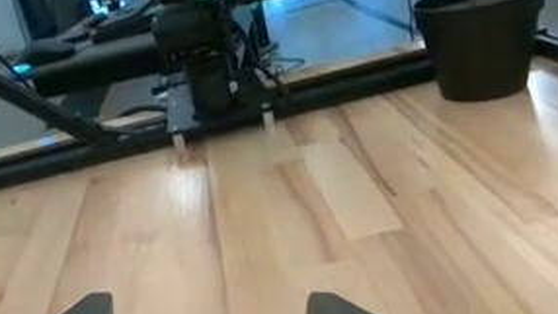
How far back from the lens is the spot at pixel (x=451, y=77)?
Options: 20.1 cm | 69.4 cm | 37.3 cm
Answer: 69.4 cm
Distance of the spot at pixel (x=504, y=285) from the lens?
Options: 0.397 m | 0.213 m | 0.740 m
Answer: 0.397 m
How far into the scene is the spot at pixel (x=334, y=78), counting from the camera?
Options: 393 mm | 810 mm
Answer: 810 mm
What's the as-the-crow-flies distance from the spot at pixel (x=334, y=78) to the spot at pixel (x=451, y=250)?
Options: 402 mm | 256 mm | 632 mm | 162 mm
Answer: 402 mm
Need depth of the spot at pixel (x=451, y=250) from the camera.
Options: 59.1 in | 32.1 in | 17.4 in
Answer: 17.4 in
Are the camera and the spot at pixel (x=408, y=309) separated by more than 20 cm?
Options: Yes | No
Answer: Yes
